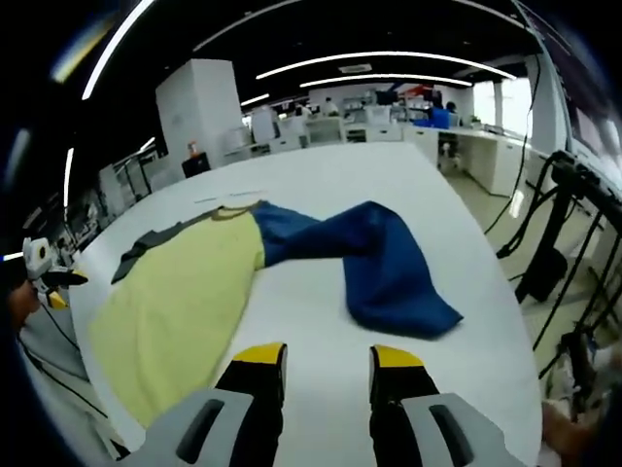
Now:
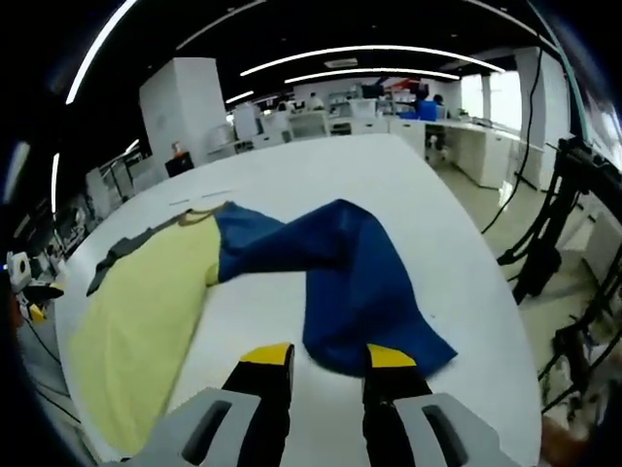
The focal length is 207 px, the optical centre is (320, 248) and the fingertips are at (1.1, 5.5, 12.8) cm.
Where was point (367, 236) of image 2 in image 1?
[393, 231]
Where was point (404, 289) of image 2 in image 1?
[423, 271]
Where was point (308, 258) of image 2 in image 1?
[345, 247]
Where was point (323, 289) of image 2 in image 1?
[358, 272]
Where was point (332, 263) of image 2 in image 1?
[365, 251]
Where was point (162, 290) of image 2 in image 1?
[208, 273]
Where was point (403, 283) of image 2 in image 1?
[422, 267]
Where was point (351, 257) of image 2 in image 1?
[382, 247]
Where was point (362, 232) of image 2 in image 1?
[388, 227]
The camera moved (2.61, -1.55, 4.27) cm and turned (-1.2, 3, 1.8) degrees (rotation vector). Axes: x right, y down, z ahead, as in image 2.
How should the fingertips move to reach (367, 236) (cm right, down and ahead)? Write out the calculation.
Match in image 1: (393, 231)
Lens distortion: too large to triangulate
Depth: about 16.2 cm
Right of the camera = (x - centre x) * depth / focal length = (367 - 320) * 16.2 / 207 = 3.7 cm
Down from the camera = (y - centre y) * depth / focal length = (236 - 248) * 16.2 / 207 = -0.9 cm
From the fingertips = (right, down, depth) - fingertips = (3.7, -0.9, 16.2) - (1.1, 5.5, 12.8) = (2.6, -6.4, 3.4) cm
If I closed now, would that point be between the fingertips? no
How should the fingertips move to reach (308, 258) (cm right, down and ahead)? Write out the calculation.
Match in image 1: (345, 247)
Lens distortion: small
With the camera's turn undone = (345, 247) rotated by (1.2, -3, -1.8) degrees = (334, 242)
Disparity in x = 334 - 308 = 26 px
Pixels from centre = 334 - 320 = 14 px
Depth = (focal length * move right - pixels from centre * move ahead) / disparity = (207 * 2.61 - 14 * 4.27) / 26 = (540.27 - 59.78) / 26 = 480.49 / 26 = 18.5 cm
Right of the camera = (x - centre x) * depth / focal length = (308 - 320) * 18.5 / 207 = -1.1 cm
Down from the camera = (y - centre y) * depth / focal length = (258 - 248) * 18.5 / 207 = 0.9 cm
From the fingertips = (right, down, depth) - fingertips = (-1.1, 0.9, 18.5) - (1.1, 5.5, 12.8) = (-2.2, -4.6, 5.7) cm
If I closed now, would that point be between the fingertips? no
